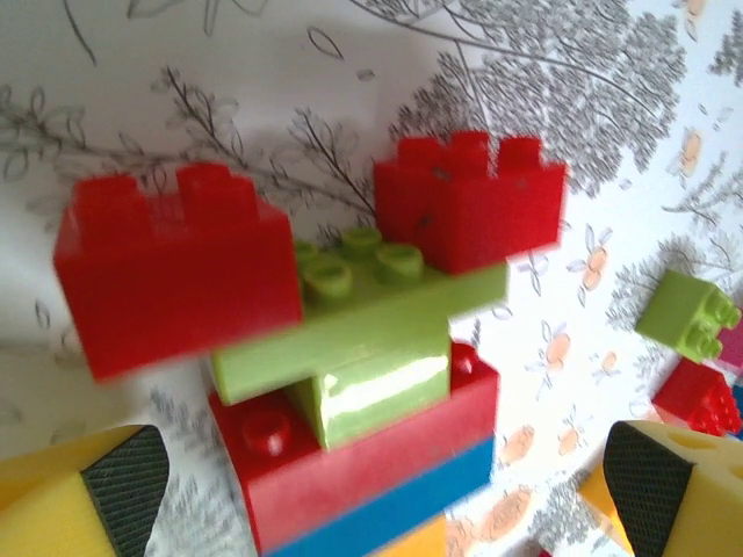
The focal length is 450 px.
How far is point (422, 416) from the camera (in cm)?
10.0
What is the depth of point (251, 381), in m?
0.075
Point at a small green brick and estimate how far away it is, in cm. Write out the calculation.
Position in the image: (346, 403)
Edges: (307, 419), (449, 360)
Apparent size = sqrt((449 - 307)^2 + (419 - 360)^2) = 154 px
True size ≈ 3.2 cm
Depth = focal length * true size / apparent size = 450 * 3.2 / 154 = 9.4 cm
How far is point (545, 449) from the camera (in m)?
0.198
